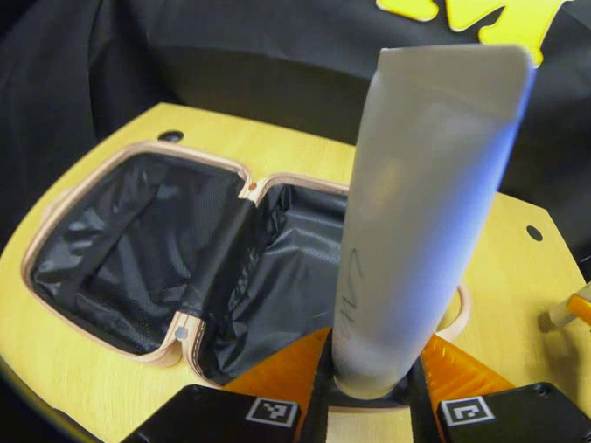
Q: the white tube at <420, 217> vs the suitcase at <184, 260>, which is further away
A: the suitcase
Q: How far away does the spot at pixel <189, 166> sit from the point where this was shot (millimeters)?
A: approx. 347 mm
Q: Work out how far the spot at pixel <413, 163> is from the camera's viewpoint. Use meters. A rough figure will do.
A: approx. 0.05 m
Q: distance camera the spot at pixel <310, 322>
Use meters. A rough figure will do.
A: approx. 0.28 m
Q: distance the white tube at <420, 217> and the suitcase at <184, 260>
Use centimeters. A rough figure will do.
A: approx. 25 cm
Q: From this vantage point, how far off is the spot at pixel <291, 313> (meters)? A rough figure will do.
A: approx. 0.28 m
